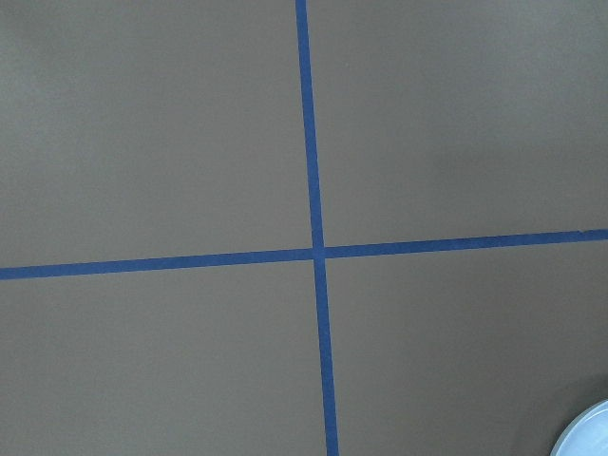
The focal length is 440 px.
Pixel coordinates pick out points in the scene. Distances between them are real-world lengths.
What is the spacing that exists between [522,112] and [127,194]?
36.3cm

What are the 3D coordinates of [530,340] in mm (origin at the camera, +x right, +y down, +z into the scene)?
(197, 96, 383)

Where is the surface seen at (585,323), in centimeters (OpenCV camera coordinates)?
(24.7, 8.2, 38.5)

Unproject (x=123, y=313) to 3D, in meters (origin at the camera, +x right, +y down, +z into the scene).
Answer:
(-0.156, 0.072, 0.380)

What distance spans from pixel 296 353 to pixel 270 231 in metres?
0.11

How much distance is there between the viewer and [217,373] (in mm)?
377

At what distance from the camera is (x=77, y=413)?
37.2 centimetres

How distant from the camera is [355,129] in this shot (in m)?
0.40

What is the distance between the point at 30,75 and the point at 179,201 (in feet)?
0.59

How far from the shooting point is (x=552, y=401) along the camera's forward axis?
0.38 meters

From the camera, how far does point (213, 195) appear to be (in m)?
0.39

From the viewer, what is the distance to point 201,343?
37.9 cm

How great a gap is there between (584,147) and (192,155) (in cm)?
35.4

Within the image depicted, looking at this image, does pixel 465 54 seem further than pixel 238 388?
Yes

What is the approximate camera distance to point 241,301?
383mm

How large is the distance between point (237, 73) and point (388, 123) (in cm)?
14.3

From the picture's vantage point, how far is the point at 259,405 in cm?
37.5

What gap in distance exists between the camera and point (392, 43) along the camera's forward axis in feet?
1.33

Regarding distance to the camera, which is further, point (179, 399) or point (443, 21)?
point (443, 21)

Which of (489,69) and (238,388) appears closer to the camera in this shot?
(238,388)

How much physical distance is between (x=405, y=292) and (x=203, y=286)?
0.576 ft
